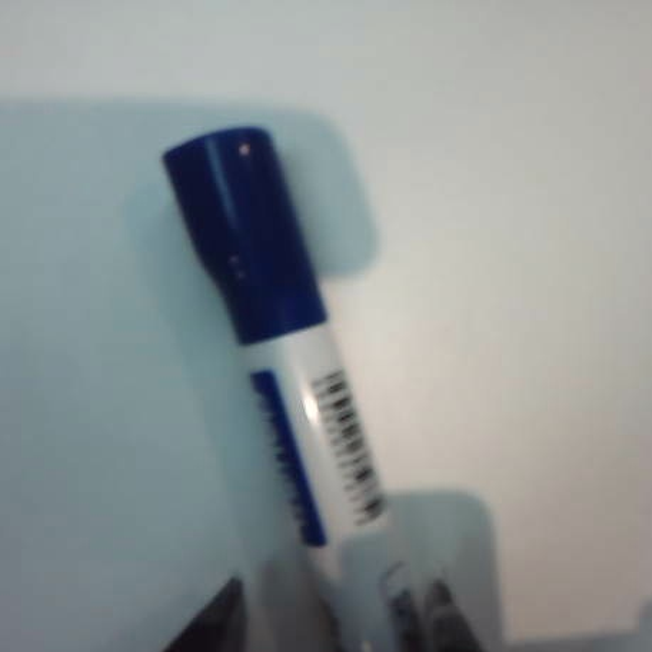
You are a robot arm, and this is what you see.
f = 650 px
The blue-capped marker at (223,172) - right of the hand or not? Answer yes or no.

No.

wrist camera: gripper needs up or down to point at the blue-capped marker at (223,172)?

Up, as the camera sees it.

How far is the blue-capped marker at (223,172) in front of your fingers, counting only the direction they point? (Unit: mm)

Still 29 millimeters.

